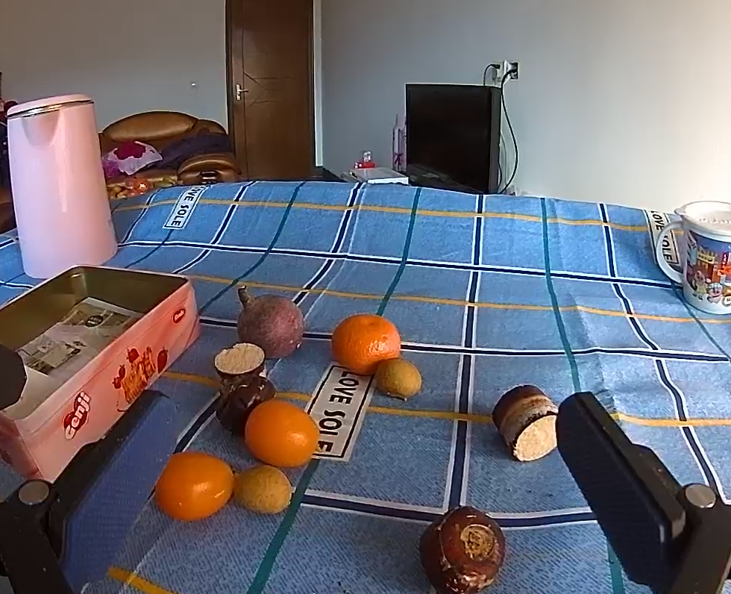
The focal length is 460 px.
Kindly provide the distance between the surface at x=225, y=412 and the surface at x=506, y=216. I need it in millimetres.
394 mm

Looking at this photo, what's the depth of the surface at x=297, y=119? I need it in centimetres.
437.8 cm

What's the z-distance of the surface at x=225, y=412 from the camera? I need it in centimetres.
24.6 cm

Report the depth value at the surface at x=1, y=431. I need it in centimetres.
18.8 cm

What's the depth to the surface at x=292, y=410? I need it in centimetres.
23.7 cm

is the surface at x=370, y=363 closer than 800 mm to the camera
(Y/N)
Y

